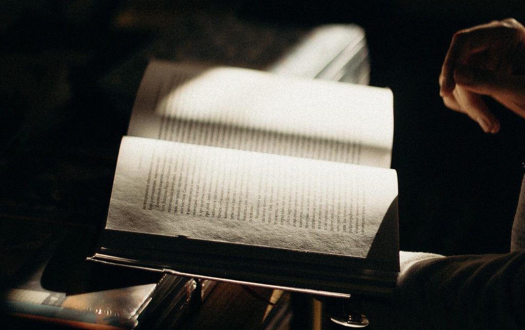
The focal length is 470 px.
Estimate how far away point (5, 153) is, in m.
0.40
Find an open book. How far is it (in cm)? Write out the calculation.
Position in the image: (256, 181)
Endpoints: (117, 162), (395, 200)
Size in the image = sqrt((395 - 117)**2 + (200 - 162)**2) = 281 px
Real size ~ 20.5 cm
Depth = focal length * real size / size in the image = 470 * 20.5 / 281 = 34.3 cm
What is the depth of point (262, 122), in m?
0.39
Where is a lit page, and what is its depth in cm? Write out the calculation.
Position in the image: (248, 197)
Endpoints: (114, 184), (396, 214)
Size in the image = sqrt((396 - 114)**2 + (214 - 184)**2) = 284 px
Real size ~ 20.5 cm
Depth = focal length * real size / size in the image = 470 * 20.5 / 284 = 33.9 cm
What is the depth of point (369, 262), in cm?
32.8
